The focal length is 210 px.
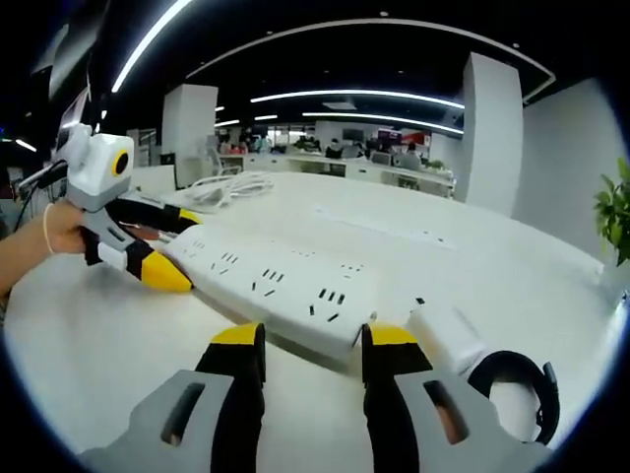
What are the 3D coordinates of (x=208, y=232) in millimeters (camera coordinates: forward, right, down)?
(199, -111, -4)

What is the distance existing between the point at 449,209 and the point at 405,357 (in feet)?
2.034

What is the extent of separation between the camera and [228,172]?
287.9cm

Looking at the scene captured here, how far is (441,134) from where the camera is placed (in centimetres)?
388.0

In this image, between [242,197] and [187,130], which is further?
[187,130]

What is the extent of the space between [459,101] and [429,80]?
0.729 m

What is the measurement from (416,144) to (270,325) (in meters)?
5.359

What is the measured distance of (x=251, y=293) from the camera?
0.441 feet

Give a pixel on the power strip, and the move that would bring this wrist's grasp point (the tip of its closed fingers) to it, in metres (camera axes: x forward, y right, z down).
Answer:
(270, 288), offset (0.009, -0.041, -0.020)

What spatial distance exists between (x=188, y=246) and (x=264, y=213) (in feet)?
0.669

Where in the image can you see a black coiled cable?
[513, 384]

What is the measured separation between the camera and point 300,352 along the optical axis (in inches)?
4.62

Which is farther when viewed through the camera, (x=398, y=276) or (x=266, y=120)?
(x=266, y=120)

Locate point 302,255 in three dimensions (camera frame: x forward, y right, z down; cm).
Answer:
(17.3, -0.9, 1.7)

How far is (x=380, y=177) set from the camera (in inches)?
84.06

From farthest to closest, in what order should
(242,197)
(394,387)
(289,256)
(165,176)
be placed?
(165,176) > (242,197) > (289,256) > (394,387)

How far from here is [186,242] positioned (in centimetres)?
18.0

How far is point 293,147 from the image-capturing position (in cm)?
388.6

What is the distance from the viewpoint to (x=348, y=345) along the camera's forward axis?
0.342 ft
